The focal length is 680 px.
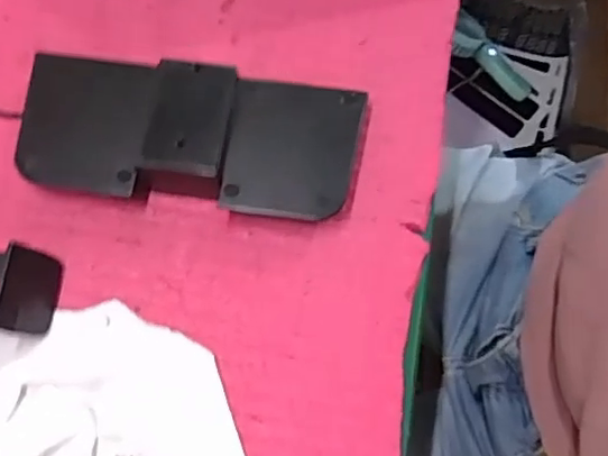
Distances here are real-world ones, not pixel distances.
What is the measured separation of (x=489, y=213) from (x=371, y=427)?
11.17 inches

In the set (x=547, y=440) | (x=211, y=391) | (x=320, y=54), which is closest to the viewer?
(x=211, y=391)

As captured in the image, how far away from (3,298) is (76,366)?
0.149 ft

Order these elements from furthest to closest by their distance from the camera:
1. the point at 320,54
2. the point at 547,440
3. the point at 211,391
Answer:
the point at 547,440
the point at 320,54
the point at 211,391

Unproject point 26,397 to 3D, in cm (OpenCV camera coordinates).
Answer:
(-12.5, 7.6, 30.8)

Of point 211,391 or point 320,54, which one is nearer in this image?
point 211,391

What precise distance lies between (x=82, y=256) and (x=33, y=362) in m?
0.05

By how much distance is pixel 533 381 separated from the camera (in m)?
0.43

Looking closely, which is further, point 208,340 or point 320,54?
point 320,54

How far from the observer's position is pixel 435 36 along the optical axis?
1.210ft

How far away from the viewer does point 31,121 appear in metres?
0.33

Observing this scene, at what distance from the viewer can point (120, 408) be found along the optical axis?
1.020 feet

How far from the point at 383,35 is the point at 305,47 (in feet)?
0.14

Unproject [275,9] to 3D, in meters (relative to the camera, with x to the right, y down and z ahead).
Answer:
(-0.016, -0.119, 0.370)

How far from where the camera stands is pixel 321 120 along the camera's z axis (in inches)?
13.08

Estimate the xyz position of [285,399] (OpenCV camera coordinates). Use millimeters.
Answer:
(-9, 79, 315)

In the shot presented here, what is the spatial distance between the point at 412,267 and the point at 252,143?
9.9cm

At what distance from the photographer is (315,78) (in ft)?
1.18

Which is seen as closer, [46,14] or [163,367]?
[163,367]

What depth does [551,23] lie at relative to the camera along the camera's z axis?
1.08 meters

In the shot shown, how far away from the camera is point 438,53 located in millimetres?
366

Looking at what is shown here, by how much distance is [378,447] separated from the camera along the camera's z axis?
0.31 meters

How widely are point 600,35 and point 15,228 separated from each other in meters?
0.93
